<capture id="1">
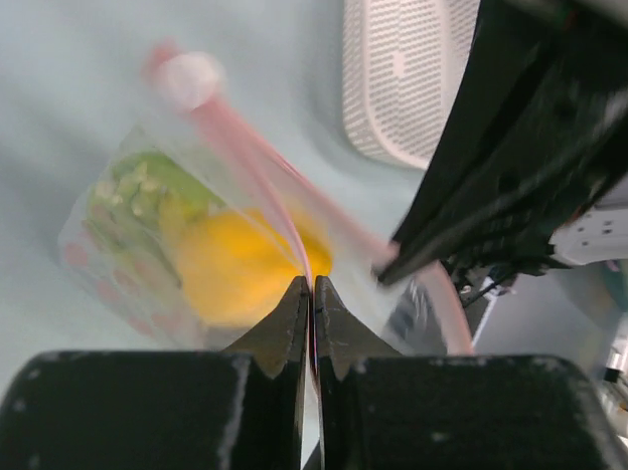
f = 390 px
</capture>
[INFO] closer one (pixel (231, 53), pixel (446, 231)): pixel (446, 231)
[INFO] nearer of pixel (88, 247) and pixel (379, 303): pixel (88, 247)
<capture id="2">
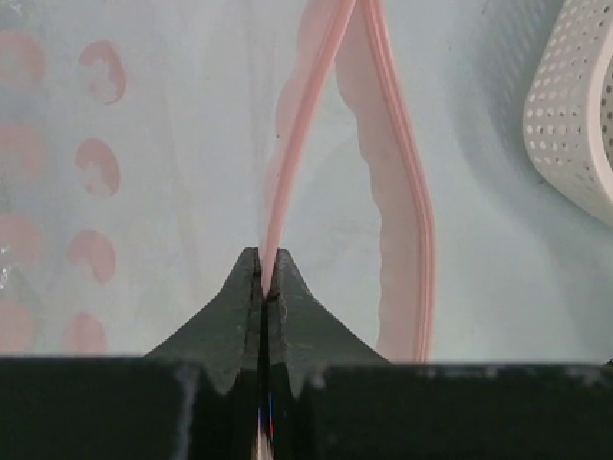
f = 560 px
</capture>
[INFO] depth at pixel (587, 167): 13.7 inches
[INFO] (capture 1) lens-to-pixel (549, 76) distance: 5.0 inches
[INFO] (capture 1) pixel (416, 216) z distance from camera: 7.0 inches
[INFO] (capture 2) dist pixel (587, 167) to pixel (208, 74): 9.3 inches
